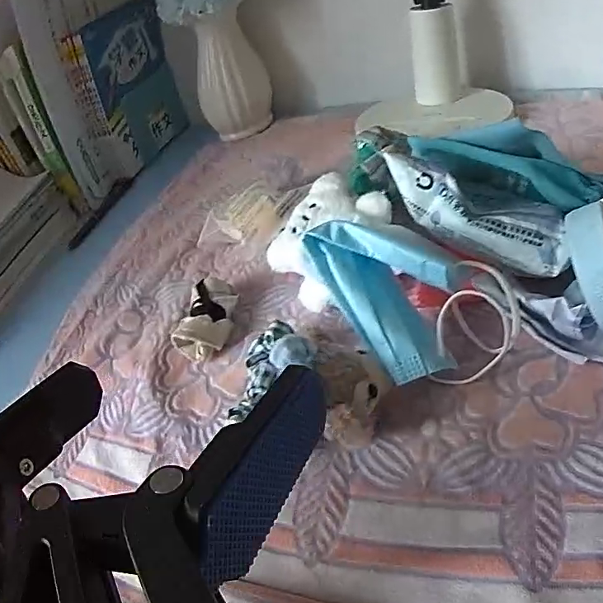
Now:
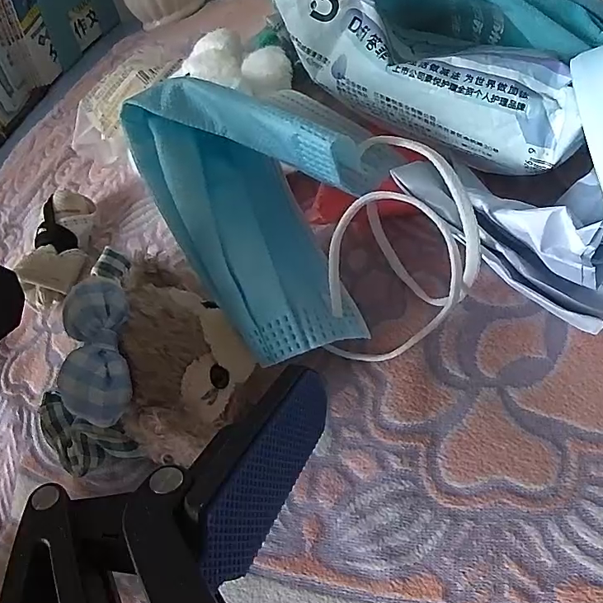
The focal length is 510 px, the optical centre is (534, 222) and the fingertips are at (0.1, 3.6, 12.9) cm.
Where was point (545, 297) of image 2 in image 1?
[556, 346]
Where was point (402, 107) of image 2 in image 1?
[473, 242]
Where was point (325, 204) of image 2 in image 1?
[423, 294]
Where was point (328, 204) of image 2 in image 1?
[426, 295]
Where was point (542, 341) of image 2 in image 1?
[554, 371]
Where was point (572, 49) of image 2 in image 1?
[568, 204]
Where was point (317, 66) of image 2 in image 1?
[420, 215]
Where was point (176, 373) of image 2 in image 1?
[350, 387]
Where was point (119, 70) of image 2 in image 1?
[246, 190]
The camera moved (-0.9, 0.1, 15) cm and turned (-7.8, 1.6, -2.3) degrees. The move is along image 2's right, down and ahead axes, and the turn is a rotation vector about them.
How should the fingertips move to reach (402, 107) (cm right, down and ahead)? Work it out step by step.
Same point in image 1: (473, 242)
Lens distortion: too large to triangulate
Depth by eye ~ 13.6 cm
Right of the camera ~ -3.7 cm
Down from the camera ~ -3.2 cm
From the fingertips = (right, down, depth) - fingertips = (-3.7, -3.2, 13.6) - (0.1, 3.6, 12.9) = (-3.8, -6.8, 0.7) cm
If I closed now, would that point be between the fingertips? no
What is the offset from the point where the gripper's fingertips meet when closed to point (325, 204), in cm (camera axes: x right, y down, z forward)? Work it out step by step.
Same point in image 1: (423, 294)
Lens distortion: too large to triangulate
Depth by eye ~ 16.3 cm
Right of the camera ~ -7.1 cm
Down from the camera ~ -0.6 cm
From the fingertips = (right, down, depth) - fingertips = (-7.1, -0.6, 16.3) - (0.1, 3.6, 12.9) = (-7.2, -4.2, 3.4) cm
If I closed now, would that point be between the fingertips? no
